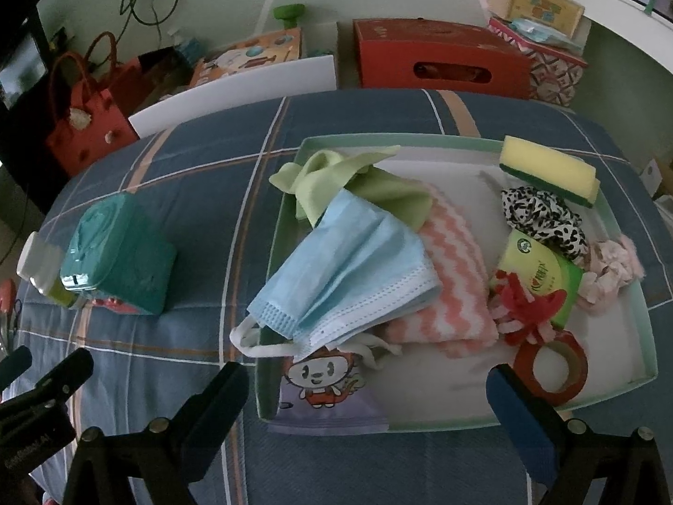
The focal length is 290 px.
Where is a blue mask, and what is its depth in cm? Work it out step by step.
Position in the image: (360, 272)
Opposite edges: (295, 360), (404, 223)
Apparent size = √((404 − 295)² + (360 − 223)²) = 175 px
Real size ≈ 9.3 cm
Depth = focal length × real size / apparent size = 290 × 9.3 / 175 = 15.4 cm
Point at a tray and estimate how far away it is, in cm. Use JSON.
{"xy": [423, 390], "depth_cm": 16.9}
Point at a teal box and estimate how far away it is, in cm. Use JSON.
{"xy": [117, 255], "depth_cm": 14.2}
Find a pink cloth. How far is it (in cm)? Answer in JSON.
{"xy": [456, 321], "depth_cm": 15.0}
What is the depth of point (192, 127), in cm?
33.3
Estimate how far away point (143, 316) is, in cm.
20.0
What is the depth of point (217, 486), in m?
0.14
